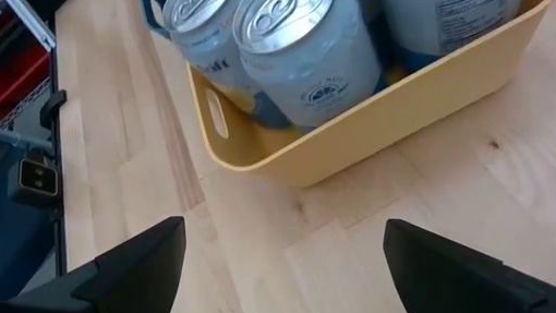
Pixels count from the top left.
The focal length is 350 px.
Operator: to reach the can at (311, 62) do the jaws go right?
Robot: Yes
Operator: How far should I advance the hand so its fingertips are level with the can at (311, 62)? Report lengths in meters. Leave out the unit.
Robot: 0.073
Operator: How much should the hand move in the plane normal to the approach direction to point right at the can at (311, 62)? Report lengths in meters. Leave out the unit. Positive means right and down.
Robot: [0.016, -0.044]
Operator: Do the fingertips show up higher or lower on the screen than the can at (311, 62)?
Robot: Lower
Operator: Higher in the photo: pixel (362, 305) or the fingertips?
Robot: The fingertips
